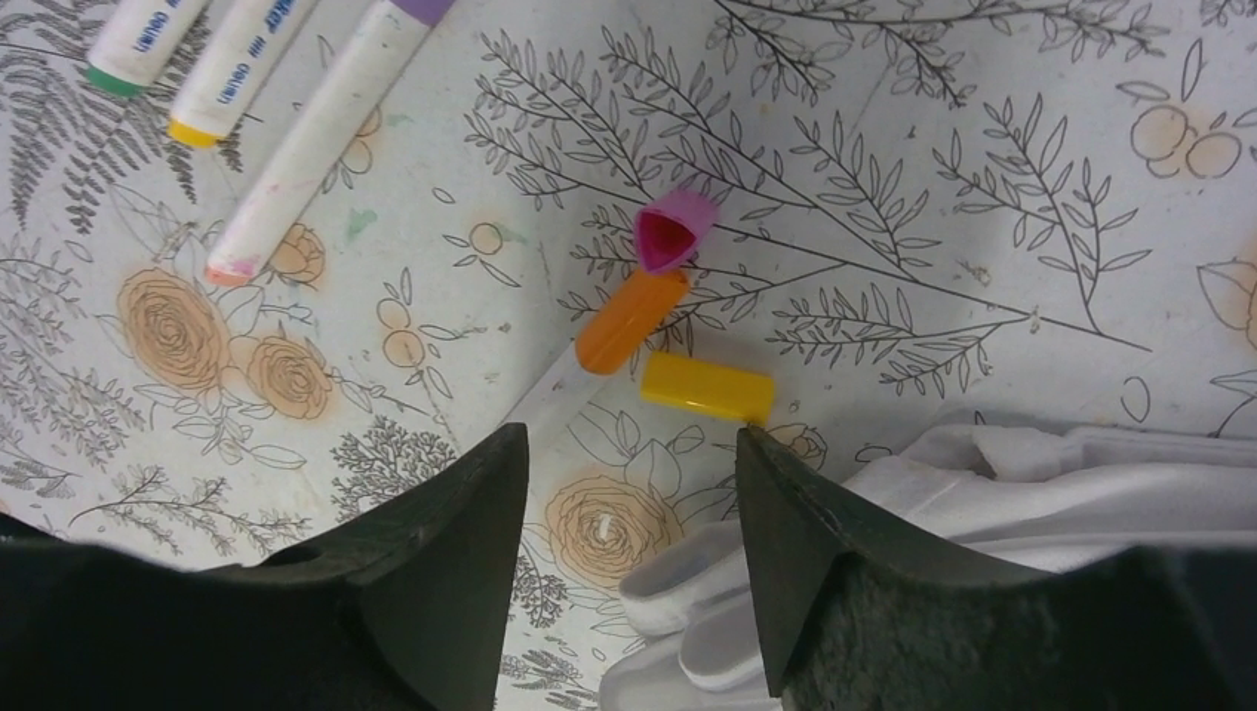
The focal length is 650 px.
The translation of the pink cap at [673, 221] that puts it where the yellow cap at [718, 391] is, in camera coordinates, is 1.2 cm to the right, 3.3 cm down and 3.0 cm forward.
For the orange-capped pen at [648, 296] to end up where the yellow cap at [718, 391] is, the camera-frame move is 1.6 cm to the right, 2.2 cm down and 0.4 cm forward.
